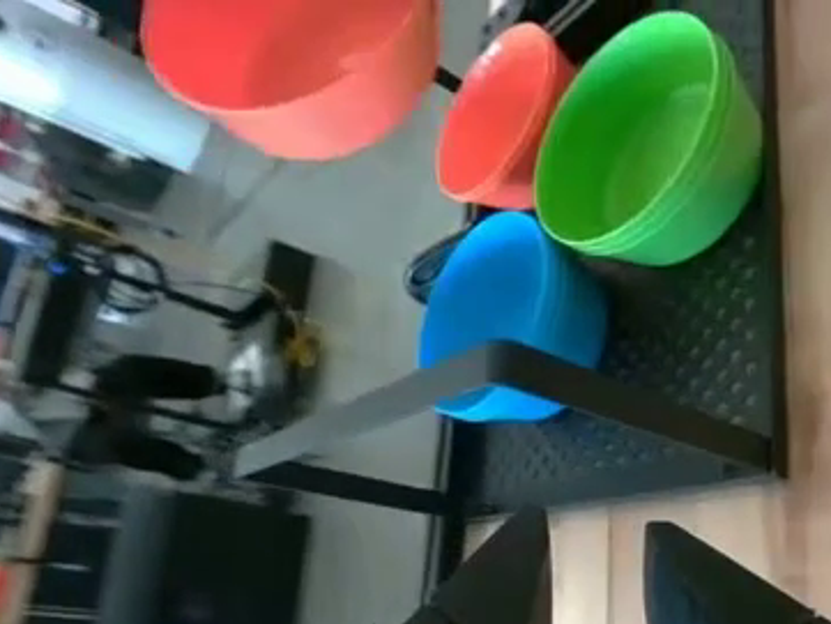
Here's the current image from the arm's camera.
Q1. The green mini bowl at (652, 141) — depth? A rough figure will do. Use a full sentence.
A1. The distance from the camera to the green mini bowl at (652, 141) is 413 mm.

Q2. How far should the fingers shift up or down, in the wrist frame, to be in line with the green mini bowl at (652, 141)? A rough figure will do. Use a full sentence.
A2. In the end effector frame, the vertical misalignment between the approach axis and the green mini bowl at (652, 141) is 60 mm up.

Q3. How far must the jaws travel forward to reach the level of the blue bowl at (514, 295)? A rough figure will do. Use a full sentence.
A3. Looking down the gripper's axis, the fingertips are behind the blue bowl at (514, 295) by 371 mm.

